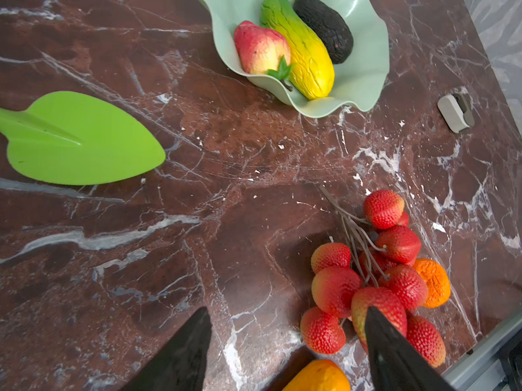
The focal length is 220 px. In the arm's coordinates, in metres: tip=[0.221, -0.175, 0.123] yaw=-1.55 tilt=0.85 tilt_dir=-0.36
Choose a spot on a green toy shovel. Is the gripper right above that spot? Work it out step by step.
Green toy shovel: pixel (77, 142)
Going straight down, the gripper lands at: (234, 294)
Error right in the image ≈ -0.133 m
Error up in the image ≈ 0.112 m
Image right, in the arm's axes = (cos(yaw), sin(yaw)) = (cos(-1.55), sin(-1.55)) = (0.021, -1.000)
Image up, in the arm's axes = (-sin(yaw), cos(yaw)) = (1.000, 0.021)
Move = error right × image right + error up × image up = -0.133 × (0.021, -1.000) + 0.112 × (1.000, 0.021) = (0.109, 0.135) m
Goal = tip + move = (0.221, -0.175) + (0.109, 0.135) = (0.330, -0.040) m
Distance to move = √(0.109² + 0.135²) = 0.174 m
Lined up (within 0.02 m)? 0.174 ≥ 0.02, so no
